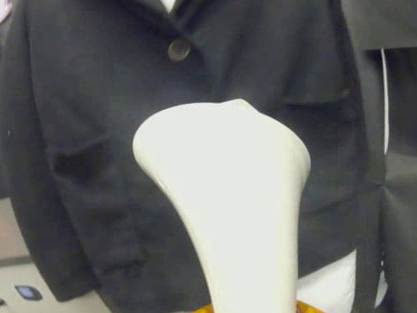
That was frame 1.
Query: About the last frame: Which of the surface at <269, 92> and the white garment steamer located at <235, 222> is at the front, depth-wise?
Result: The white garment steamer located at <235, 222>
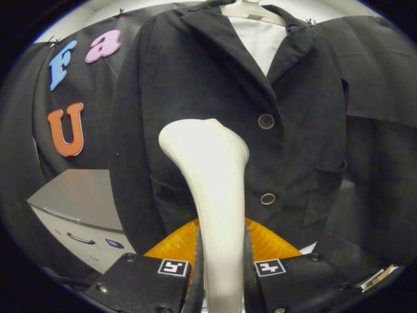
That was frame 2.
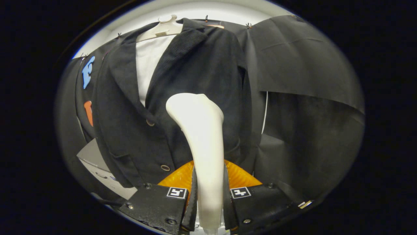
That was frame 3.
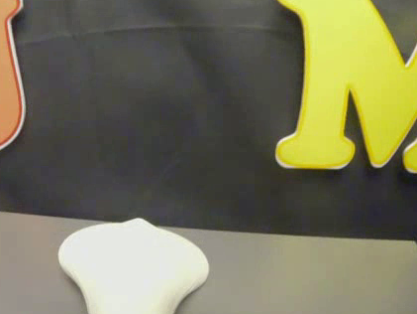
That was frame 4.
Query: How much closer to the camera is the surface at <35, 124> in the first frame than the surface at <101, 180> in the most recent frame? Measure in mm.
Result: 162 millimeters
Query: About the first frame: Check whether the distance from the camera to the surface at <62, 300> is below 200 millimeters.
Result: No
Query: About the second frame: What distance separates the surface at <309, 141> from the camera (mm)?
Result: 208 millimeters
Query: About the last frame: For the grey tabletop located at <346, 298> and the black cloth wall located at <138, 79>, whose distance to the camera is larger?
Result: The black cloth wall
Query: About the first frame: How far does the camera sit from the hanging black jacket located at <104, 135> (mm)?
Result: 263 millimeters
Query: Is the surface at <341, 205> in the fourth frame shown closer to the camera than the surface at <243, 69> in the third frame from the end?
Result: No
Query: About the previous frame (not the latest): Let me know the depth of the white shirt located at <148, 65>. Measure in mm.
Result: 160 millimeters
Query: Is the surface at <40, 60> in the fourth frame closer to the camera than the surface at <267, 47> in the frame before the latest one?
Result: Yes
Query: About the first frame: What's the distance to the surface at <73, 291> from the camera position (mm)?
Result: 287 millimeters
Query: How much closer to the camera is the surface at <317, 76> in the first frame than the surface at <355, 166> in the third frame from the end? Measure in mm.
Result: 256 millimeters
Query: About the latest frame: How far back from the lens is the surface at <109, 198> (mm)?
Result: 440 millimeters
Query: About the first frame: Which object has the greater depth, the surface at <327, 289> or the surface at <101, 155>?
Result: The surface at <327, 289>
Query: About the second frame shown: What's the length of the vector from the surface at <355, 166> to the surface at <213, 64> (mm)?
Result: 847 millimeters
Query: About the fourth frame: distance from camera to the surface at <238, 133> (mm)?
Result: 412 millimeters
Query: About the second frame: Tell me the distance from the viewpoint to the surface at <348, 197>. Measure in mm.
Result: 581 millimeters
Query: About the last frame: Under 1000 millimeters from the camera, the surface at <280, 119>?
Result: Yes
